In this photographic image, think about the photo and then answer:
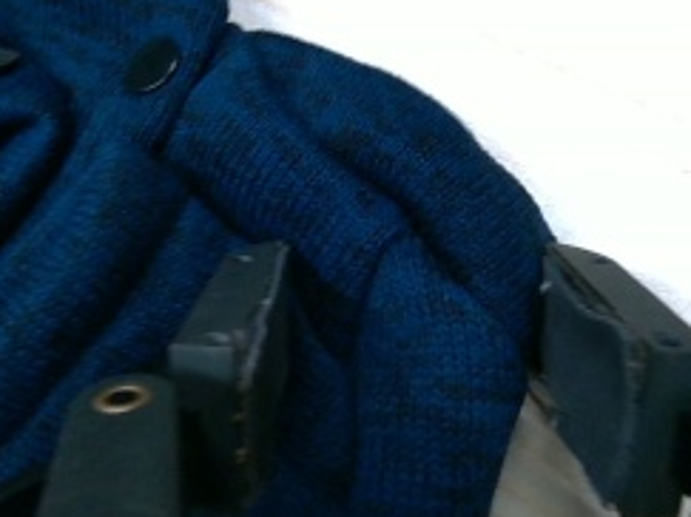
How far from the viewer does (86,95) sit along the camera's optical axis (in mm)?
105

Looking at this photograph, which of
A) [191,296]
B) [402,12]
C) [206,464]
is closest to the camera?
[206,464]

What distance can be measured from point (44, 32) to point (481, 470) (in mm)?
104

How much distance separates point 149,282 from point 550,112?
0.08 m

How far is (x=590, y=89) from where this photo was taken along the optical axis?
122 mm

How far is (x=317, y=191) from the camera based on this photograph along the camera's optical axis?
91mm

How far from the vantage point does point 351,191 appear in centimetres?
9.1

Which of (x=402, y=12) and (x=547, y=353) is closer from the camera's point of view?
(x=547, y=353)

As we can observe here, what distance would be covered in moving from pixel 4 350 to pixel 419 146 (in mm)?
67

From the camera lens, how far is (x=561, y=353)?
83 millimetres

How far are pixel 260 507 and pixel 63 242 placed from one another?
48 millimetres

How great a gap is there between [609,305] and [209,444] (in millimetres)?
50

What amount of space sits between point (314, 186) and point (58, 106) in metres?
0.05

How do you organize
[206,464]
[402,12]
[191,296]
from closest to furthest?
[206,464], [191,296], [402,12]

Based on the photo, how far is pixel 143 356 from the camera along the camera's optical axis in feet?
0.30

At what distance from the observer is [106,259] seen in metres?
0.09

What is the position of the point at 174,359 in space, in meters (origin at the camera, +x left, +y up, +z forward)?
(0.019, -0.011, 0.070)

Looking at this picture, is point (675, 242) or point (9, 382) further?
point (675, 242)

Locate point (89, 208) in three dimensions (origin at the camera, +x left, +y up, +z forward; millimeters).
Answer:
(38, 7, 94)

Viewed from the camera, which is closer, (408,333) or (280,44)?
(408,333)

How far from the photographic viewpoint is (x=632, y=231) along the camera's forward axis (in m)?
0.11

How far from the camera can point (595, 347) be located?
0.245 ft

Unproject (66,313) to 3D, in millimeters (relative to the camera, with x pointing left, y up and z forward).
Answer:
(40, -8, 90)
